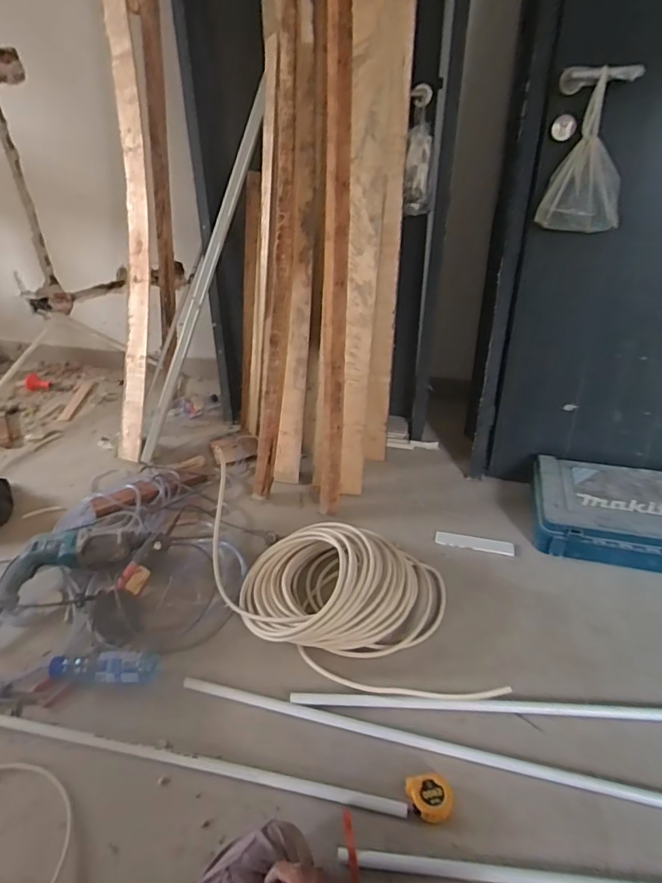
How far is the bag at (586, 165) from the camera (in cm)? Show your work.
Edges: (606, 69), (535, 224)
True size: about 39.2 cm
Apparent size = sqrt((606 - 535)^2 + (224 - 69)^2) = 170 px
Focal length: about 500 px
Depth = focal length * true size / apparent size = 500 * 39.2 / 170 = 115.3 cm
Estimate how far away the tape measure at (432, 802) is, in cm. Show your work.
Edges: (429, 773), (429, 824)
True size: about 8.6 cm
Apparent size = 824 - 773 = 51 px
Depth = focal length * true size / apparent size = 500 * 8.6 / 51 = 84.3 cm
